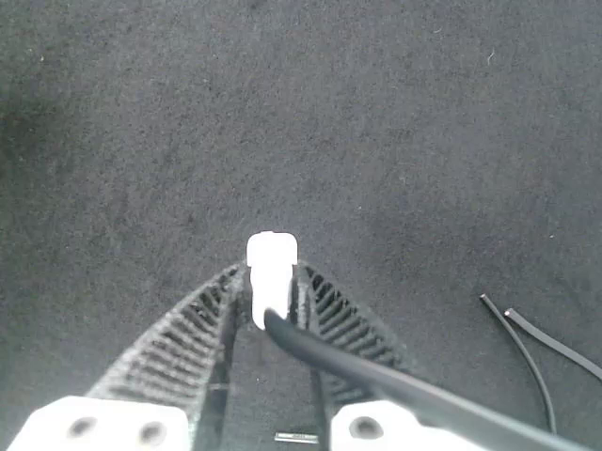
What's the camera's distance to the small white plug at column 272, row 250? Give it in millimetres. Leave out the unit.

127

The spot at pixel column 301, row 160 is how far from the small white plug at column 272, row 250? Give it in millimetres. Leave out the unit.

99

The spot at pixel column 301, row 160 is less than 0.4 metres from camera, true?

yep

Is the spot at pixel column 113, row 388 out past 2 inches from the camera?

yep

